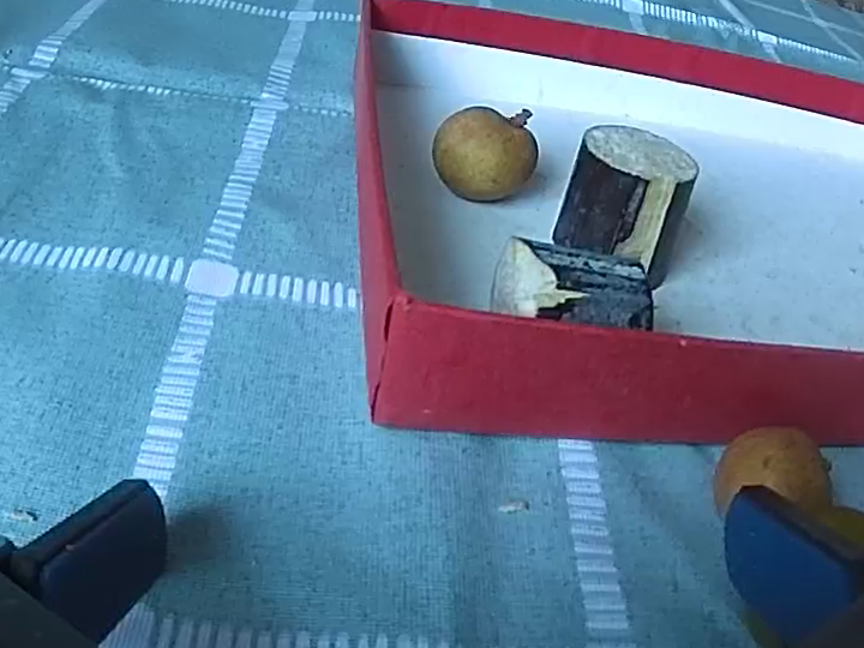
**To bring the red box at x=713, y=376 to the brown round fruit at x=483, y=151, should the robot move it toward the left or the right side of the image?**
left

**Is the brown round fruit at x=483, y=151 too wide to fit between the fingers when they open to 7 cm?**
Nope

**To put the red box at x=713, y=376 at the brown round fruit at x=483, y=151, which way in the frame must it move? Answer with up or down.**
up

